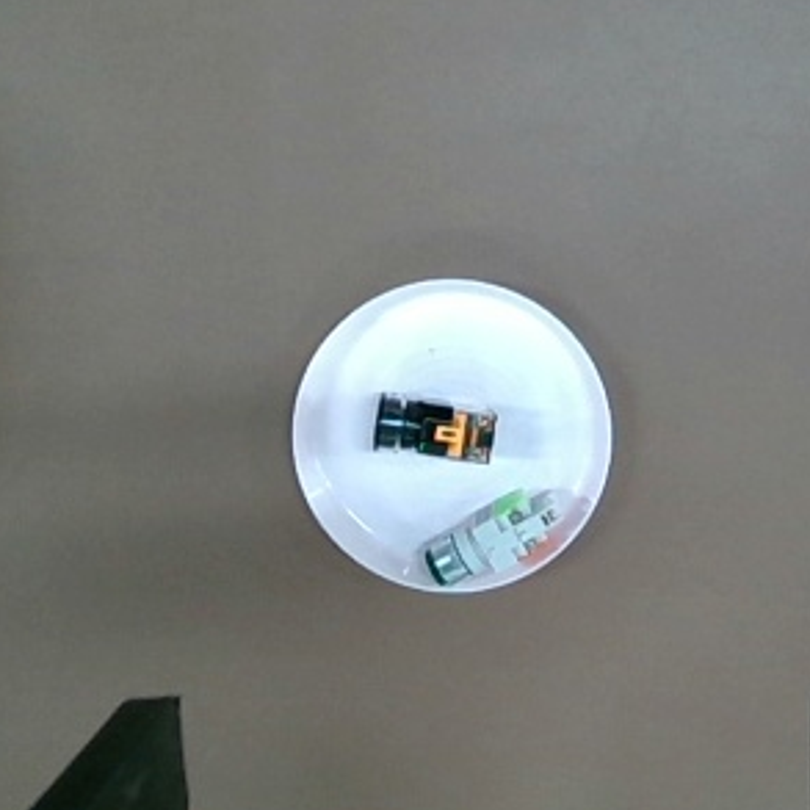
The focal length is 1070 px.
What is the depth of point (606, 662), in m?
0.657
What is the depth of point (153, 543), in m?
0.642
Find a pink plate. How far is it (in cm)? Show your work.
Position in the image: (363, 490)
Opposite edges: (291, 436), (612, 436)
Size in pixels = 612 - 291 = 321 px
Real size ≈ 18.6 cm
Depth = focal length * real size / size in pixels = 1070 * 18.6 / 321 = 62.0 cm
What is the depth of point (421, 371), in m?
0.633
